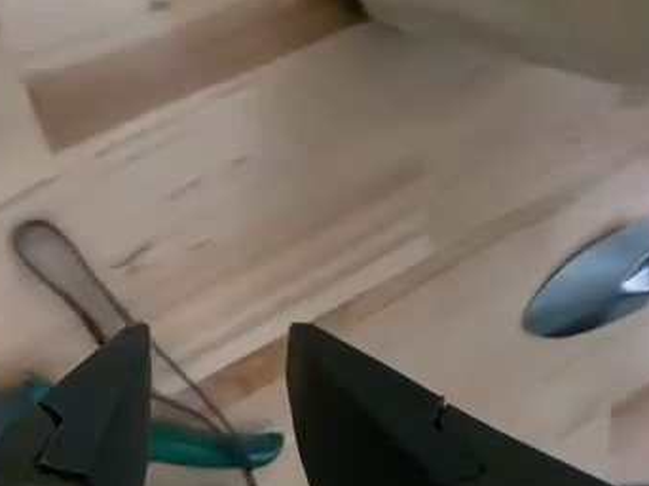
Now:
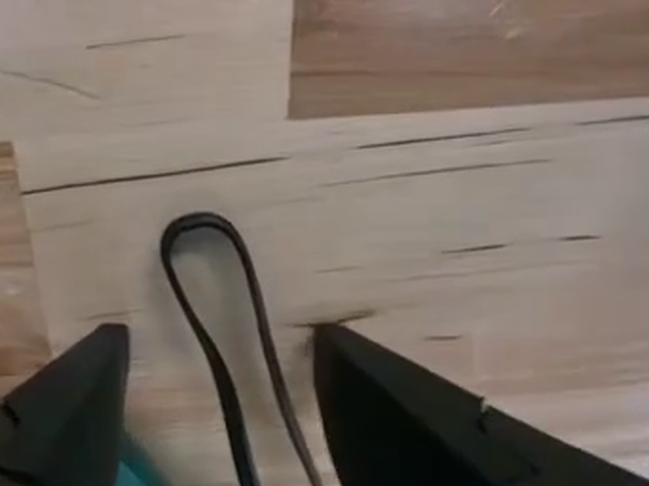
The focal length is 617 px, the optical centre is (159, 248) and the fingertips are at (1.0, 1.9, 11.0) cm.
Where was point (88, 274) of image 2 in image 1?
out of view
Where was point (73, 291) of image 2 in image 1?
out of view
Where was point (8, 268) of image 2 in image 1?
out of view
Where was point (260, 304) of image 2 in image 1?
[86, 264]
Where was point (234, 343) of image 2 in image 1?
[85, 295]
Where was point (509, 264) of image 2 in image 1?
[211, 190]
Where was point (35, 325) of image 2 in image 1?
out of view
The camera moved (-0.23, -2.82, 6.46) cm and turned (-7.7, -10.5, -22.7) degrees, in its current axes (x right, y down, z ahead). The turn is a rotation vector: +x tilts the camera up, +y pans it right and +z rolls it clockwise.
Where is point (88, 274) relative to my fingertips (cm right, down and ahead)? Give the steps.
Same point in image 1: out of view, so can't triangulate
Estimated depth: about 9.1 cm
Right of the camera = (x - centre x) * depth / focal length = (88 - 159) * 9.1 / 617 = -1.0 cm
Down from the camera = (y - centre y) * depth / focal length = (274 - 248) * 9.1 / 617 = 0.4 cm
Offset = (right, down, depth) - fingertips = (-1.0, 0.4, 9.1) - (1.0, 1.9, 11.0) = (-2.0, -1.5, -1.9) cm
Between the fingers? no
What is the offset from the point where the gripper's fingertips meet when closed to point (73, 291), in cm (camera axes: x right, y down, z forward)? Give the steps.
Same point in image 1: out of view, so can't triangulate
Estimated depth: about 9.2 cm
Right of the camera = (x - centre x) * depth / focal length = (73 - 159) * 9.2 / 617 = -1.3 cm
Down from the camera = (y - centre y) * depth / focal length = (291 - 248) * 9.2 / 617 = 0.6 cm
Offset = (right, down, depth) - fingertips = (-1.3, 0.6, 9.2) - (1.0, 1.9, 11.0) = (-2.3, -1.3, -1.8) cm
Between the fingers? maybe
